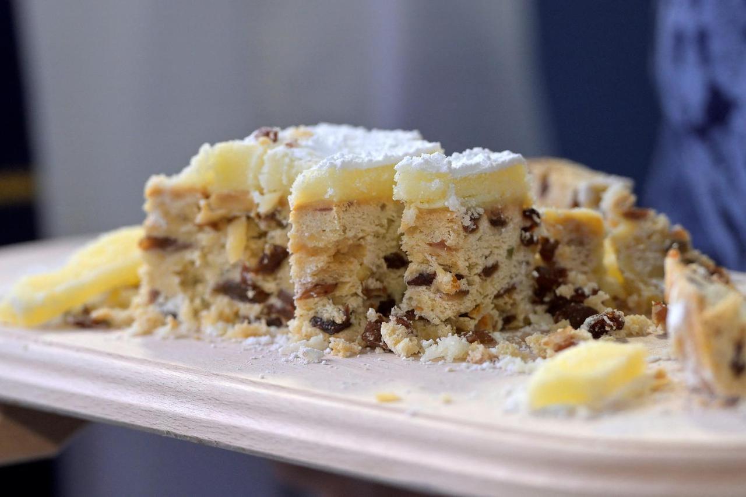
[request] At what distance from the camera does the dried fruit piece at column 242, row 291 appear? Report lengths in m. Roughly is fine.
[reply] 0.33
